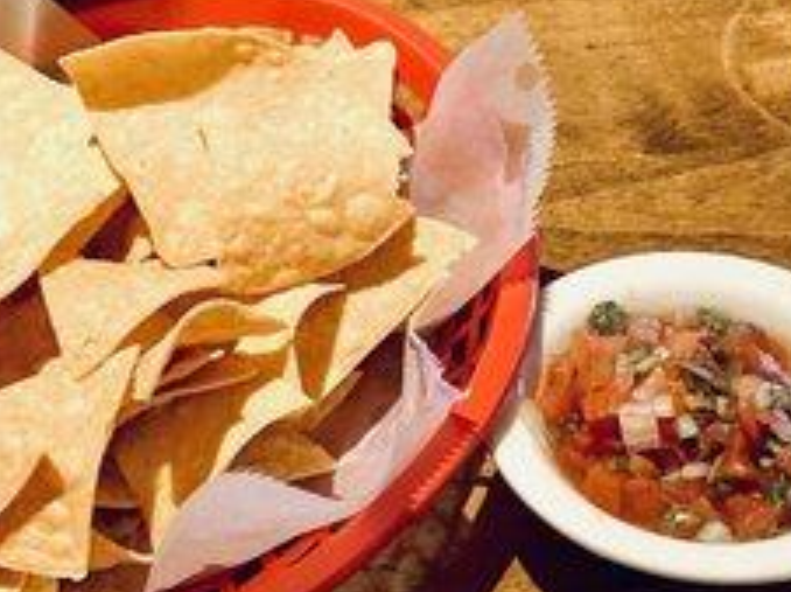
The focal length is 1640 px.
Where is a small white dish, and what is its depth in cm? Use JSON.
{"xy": [785, 320], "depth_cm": 41.2}
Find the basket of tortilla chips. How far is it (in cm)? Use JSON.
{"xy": [92, 380], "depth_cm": 38.1}
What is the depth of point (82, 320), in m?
0.394
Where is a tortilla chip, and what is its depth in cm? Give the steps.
Position in the image: (250, 148)
Edges: (64, 68), (407, 208)
Size in pixels = sqrt((407 - 64)**2 + (208 - 68)**2) = 370 px
Actual size ~ 9.5 cm
Depth = focal length * actual size / size in pixels = 1640 * 9.5 / 370 = 42.1 cm
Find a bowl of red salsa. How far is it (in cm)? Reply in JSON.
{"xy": [715, 422], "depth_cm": 39.3}
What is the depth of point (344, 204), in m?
0.410
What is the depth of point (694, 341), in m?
0.406
